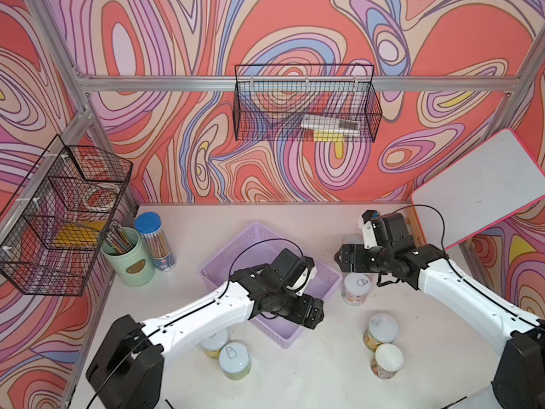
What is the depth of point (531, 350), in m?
0.43
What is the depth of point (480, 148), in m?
1.04
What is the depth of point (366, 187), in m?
1.22
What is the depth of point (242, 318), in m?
0.57
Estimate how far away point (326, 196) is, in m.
1.26
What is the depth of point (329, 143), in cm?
108.5
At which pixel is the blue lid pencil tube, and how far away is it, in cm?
(149, 225), 90.6 cm
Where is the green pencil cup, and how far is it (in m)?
(124, 250), 0.939 m
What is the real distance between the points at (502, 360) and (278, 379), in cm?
53.3
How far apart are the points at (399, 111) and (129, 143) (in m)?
0.84
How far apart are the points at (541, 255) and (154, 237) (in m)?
1.01
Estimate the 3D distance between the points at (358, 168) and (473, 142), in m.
0.36
